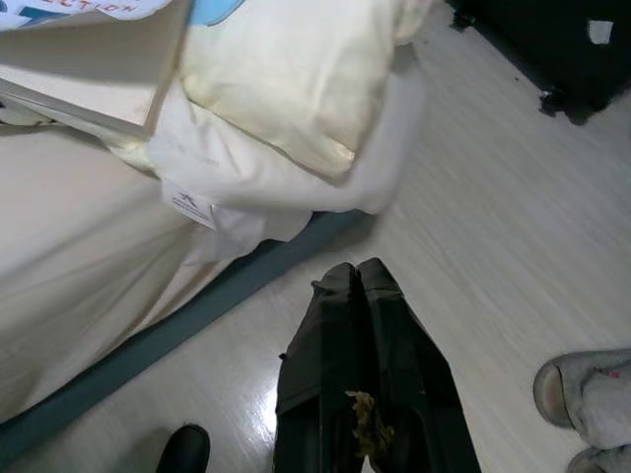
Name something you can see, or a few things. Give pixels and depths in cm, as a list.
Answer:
- drooping blanket (295, 109): 25.9 cm
- grey shoe (582, 394): 61.8 cm

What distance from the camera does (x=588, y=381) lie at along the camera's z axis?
0.625 meters

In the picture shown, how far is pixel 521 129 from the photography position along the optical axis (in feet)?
2.848

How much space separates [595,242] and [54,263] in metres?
0.895

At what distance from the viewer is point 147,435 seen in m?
0.623

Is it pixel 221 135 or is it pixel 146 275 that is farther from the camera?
pixel 146 275

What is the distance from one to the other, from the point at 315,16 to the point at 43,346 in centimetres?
33.7

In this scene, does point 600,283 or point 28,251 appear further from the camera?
point 600,283

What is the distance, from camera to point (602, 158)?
0.848 m

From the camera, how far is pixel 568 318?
71.4 cm

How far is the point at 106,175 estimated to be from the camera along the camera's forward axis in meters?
0.284

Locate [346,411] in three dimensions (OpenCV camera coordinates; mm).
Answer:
(5, 28, 63)

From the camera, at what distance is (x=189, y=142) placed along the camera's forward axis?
25.9 cm

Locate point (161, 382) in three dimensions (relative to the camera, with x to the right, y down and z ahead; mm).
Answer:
(-250, 247, 657)

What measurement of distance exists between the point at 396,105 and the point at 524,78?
2.454 feet

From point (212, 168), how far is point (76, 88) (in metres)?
0.090

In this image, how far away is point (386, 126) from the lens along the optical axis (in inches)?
13.22

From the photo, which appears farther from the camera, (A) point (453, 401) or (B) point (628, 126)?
(B) point (628, 126)
